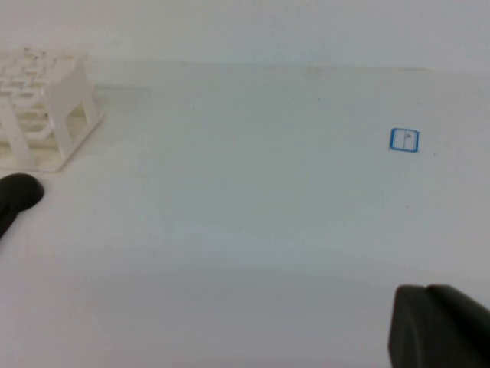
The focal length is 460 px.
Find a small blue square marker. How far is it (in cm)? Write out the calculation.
Pixel: (403, 139)
Edge pixels: (390, 138), (418, 141)
Size in the image = √((418 - 390)² + (141 - 138)²) = 28 px
Physical size ≈ 2.6 cm
Distance = focal length · physical size / size in the image = 460 · 2.6 / 28 = 42.7 cm
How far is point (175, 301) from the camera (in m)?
0.316
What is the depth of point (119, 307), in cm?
31.4
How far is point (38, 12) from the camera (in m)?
0.583
